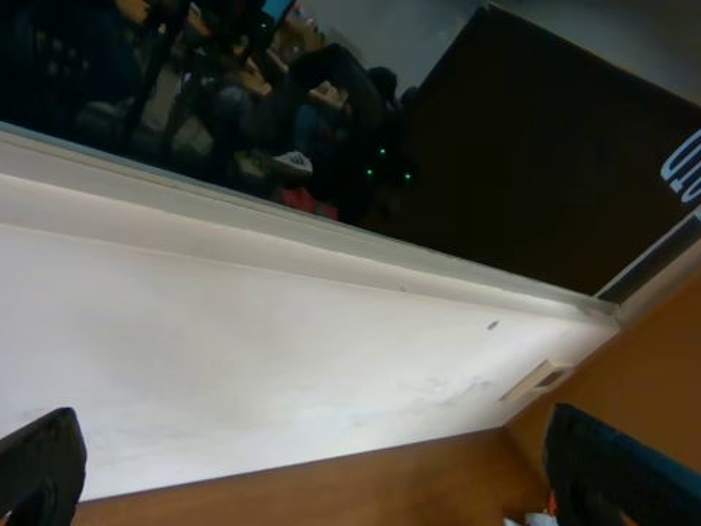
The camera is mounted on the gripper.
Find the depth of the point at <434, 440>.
980 mm
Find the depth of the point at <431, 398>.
782 mm
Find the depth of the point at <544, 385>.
1025 mm
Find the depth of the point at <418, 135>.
453 mm
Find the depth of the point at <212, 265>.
337 mm
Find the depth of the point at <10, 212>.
245 mm
